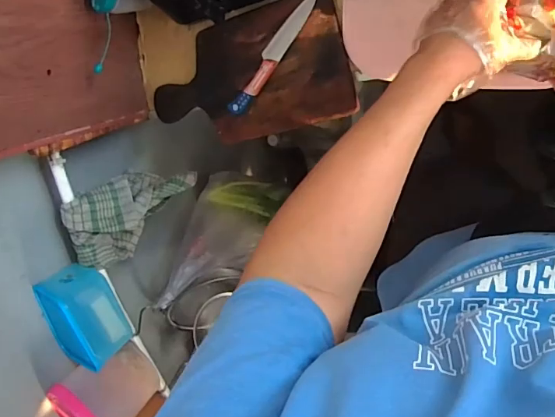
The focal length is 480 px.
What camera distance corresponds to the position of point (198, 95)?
0.733 meters

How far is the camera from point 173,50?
733 millimetres

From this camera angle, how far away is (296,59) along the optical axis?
64.7 cm

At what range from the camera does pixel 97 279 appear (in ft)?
2.364

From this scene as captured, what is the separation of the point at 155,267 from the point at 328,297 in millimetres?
630

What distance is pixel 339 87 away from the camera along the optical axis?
2.039 ft

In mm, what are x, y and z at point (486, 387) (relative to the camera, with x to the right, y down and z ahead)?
(110, 108, 247)

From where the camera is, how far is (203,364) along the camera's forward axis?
30.9 cm

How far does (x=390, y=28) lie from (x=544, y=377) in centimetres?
47.4

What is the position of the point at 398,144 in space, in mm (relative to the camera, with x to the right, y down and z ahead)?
(103, -54, 398)

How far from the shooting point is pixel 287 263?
38.3cm

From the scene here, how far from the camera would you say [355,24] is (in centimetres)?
59.8

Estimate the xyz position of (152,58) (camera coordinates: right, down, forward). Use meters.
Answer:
(-0.225, -0.231, 0.765)

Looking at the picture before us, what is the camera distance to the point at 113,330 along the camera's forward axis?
0.731 metres
